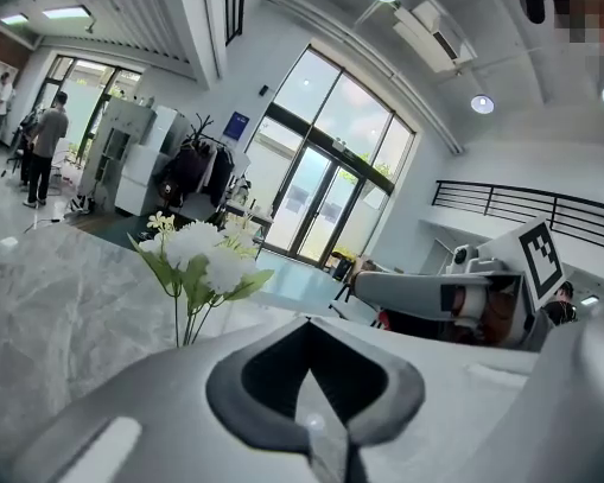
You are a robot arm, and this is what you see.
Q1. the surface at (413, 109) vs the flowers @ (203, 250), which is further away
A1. surface at (413, 109)

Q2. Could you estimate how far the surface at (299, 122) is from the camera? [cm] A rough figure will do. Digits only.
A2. 310

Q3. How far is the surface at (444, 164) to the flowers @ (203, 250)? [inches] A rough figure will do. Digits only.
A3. 245

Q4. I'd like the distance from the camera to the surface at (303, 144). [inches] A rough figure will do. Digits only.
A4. 128

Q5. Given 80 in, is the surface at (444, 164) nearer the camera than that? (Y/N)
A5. N

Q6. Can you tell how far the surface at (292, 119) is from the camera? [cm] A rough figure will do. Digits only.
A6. 305

